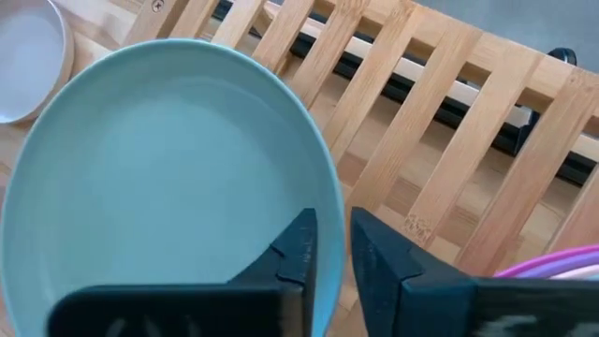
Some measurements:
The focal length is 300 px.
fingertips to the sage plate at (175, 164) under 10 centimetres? yes
